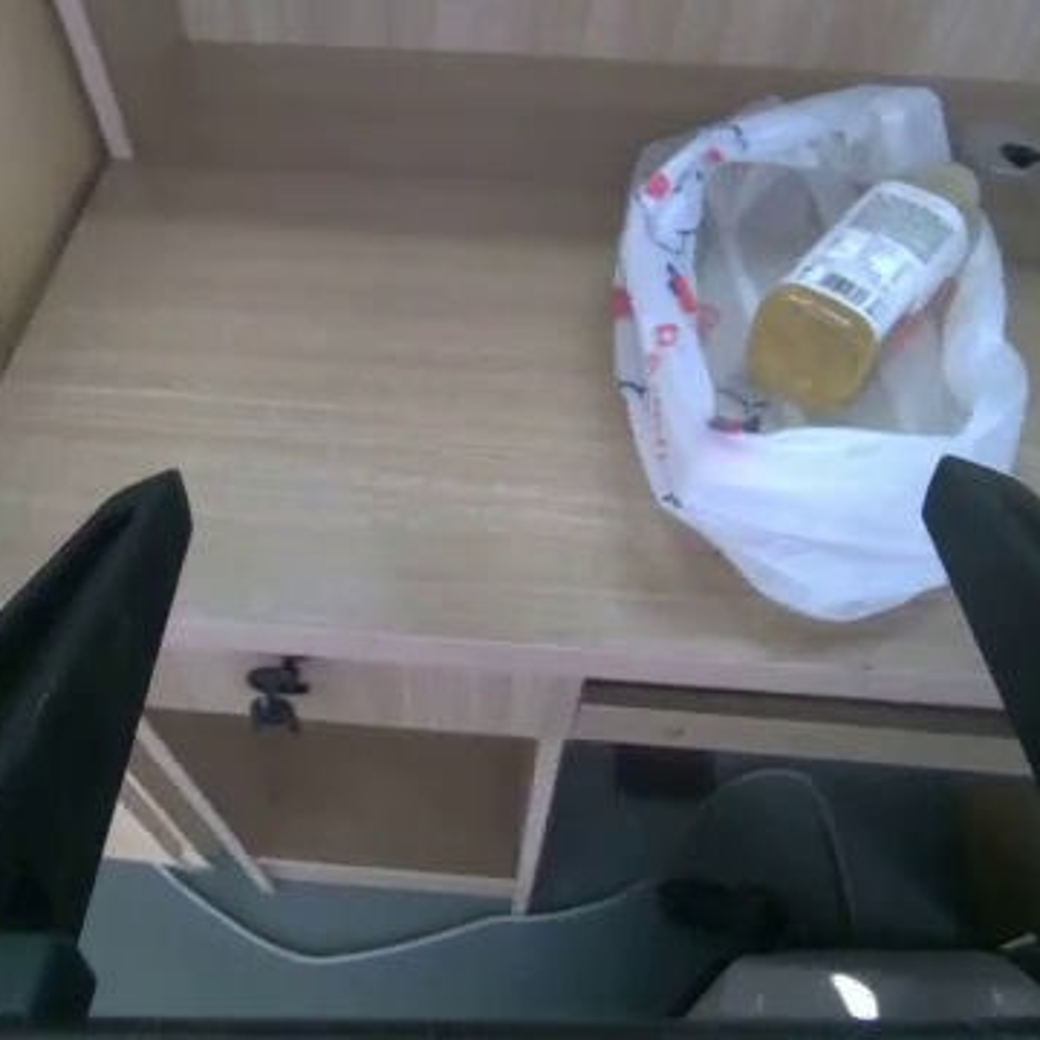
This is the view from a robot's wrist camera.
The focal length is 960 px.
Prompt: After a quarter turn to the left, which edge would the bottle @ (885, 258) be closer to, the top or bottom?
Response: top

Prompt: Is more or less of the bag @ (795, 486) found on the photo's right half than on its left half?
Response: more

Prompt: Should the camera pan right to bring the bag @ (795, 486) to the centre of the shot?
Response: yes

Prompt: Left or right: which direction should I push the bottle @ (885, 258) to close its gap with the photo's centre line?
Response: left

